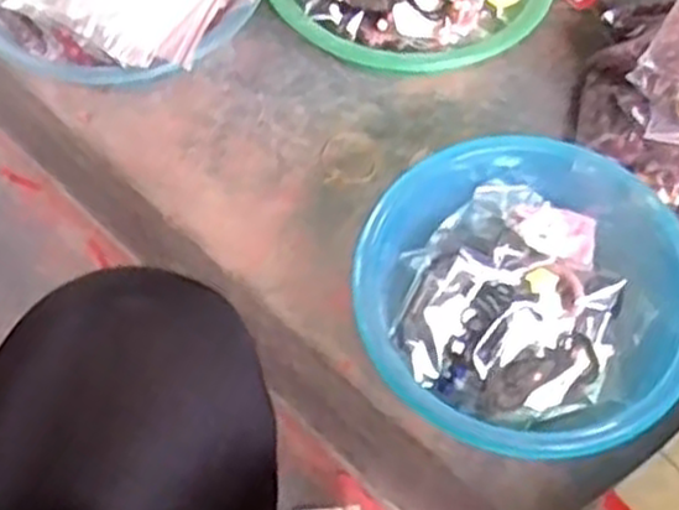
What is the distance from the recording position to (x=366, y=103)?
2.487 feet

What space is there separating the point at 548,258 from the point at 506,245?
0.115 feet

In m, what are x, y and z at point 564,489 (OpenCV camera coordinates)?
(0.148, 0.154, 0.611)

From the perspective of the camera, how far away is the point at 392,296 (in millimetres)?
645

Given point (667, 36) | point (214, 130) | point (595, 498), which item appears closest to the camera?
point (595, 498)

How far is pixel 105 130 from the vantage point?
2.440 feet

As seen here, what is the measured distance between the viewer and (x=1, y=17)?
722mm

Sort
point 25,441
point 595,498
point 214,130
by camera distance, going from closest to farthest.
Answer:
point 25,441 → point 595,498 → point 214,130

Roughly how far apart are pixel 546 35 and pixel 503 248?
23.9cm

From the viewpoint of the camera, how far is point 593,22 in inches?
31.52

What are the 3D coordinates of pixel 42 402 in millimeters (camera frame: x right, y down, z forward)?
(-127, 64, 405)

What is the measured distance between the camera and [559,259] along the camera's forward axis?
0.633m

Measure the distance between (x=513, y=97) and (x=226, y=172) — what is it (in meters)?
0.243

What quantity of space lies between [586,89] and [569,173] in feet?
0.298

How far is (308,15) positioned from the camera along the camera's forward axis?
73.6cm

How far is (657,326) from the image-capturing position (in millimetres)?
617

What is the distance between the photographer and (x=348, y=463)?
2.560ft

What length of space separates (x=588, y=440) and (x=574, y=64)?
345 mm

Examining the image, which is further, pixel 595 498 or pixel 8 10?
pixel 8 10

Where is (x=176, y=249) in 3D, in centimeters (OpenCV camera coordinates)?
(-12.7, -0.4, 73.3)

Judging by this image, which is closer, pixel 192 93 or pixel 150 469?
pixel 150 469

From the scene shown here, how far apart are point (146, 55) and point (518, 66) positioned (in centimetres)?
30.8

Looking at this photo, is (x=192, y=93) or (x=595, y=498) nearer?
(x=595, y=498)
